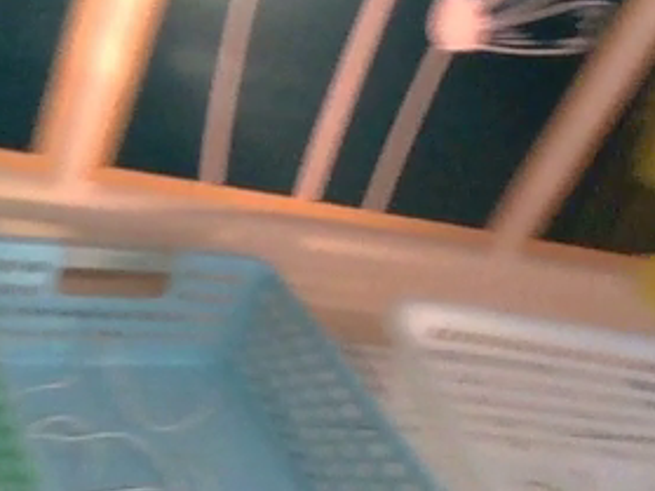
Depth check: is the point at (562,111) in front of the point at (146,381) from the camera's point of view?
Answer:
no
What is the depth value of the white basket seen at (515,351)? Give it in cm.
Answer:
63.7 centimetres
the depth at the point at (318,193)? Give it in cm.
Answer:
63.9 centimetres
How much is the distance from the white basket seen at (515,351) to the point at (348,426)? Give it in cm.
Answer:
16.3 centimetres
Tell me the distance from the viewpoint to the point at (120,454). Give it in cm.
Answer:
50.4 centimetres
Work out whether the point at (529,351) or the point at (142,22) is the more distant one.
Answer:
the point at (529,351)
